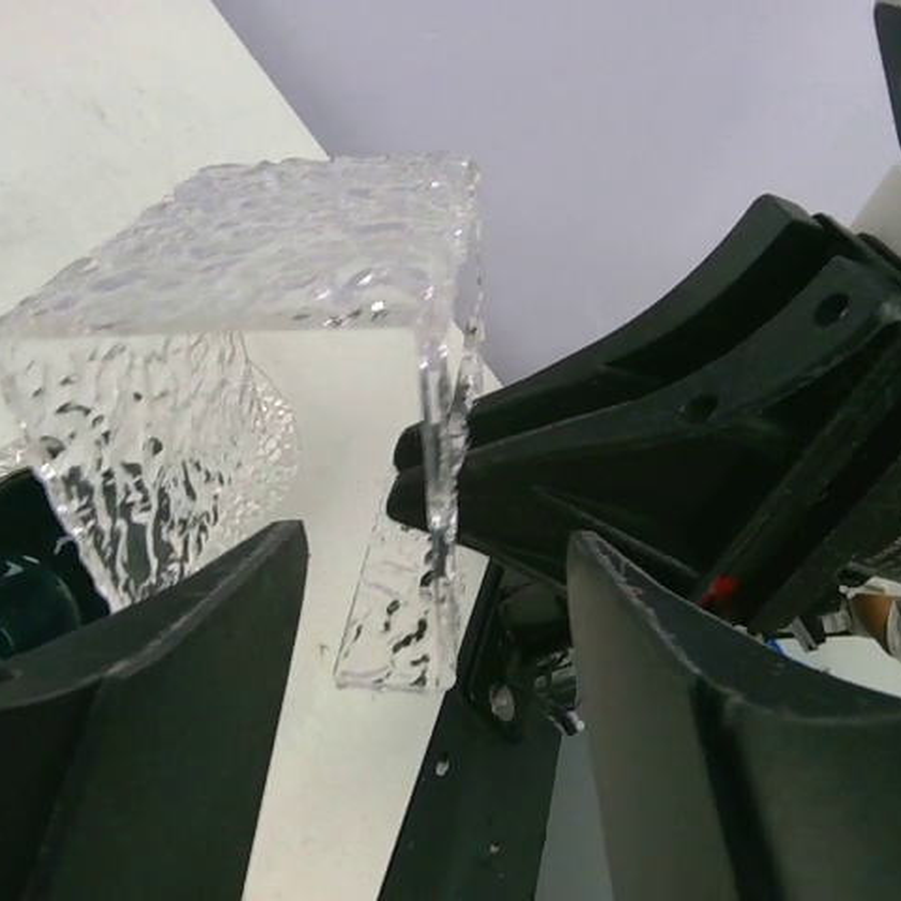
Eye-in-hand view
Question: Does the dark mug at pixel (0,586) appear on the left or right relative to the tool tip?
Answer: Left

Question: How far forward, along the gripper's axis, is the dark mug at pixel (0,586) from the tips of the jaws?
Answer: Approx. 0.073 meters

